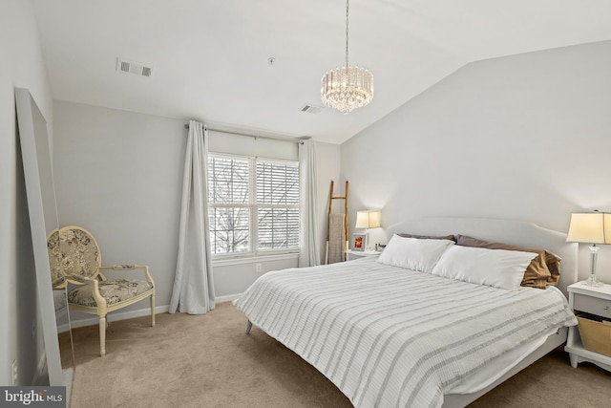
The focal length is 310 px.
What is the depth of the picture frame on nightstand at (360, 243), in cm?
457.4
